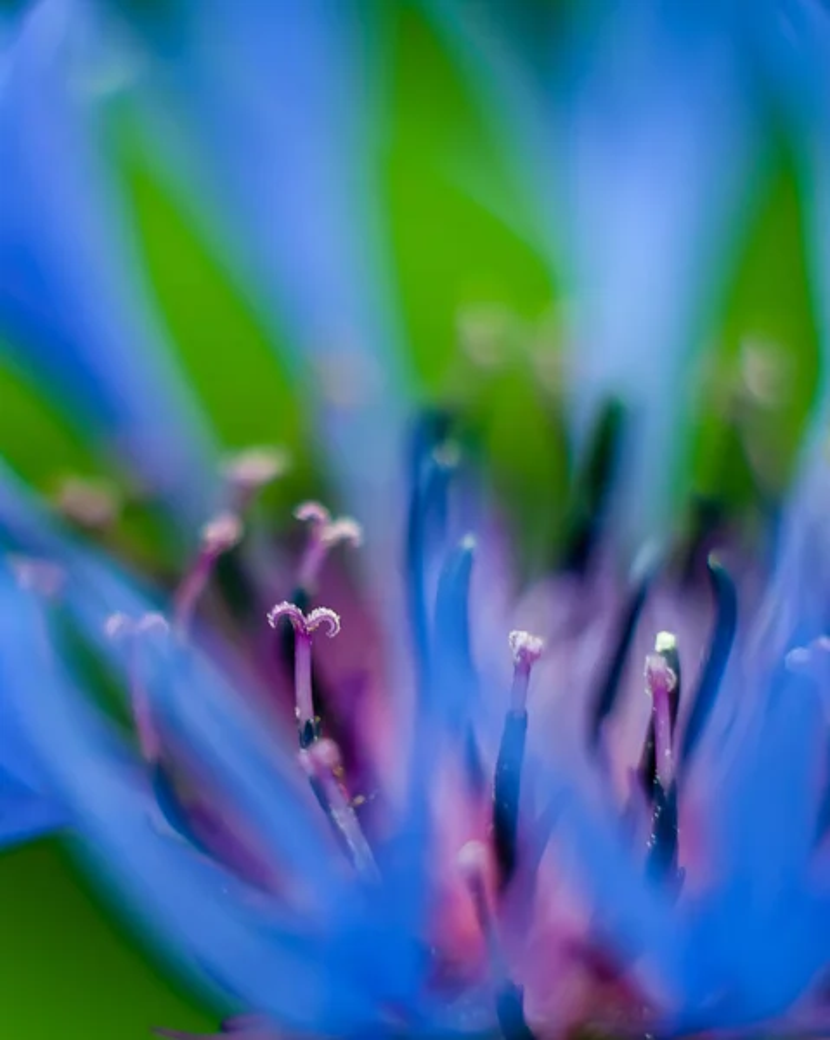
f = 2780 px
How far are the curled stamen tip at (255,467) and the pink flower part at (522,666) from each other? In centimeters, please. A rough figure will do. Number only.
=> 3
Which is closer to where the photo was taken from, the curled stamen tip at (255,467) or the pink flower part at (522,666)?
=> pink flower part
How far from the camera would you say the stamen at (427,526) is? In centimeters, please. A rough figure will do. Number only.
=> 12
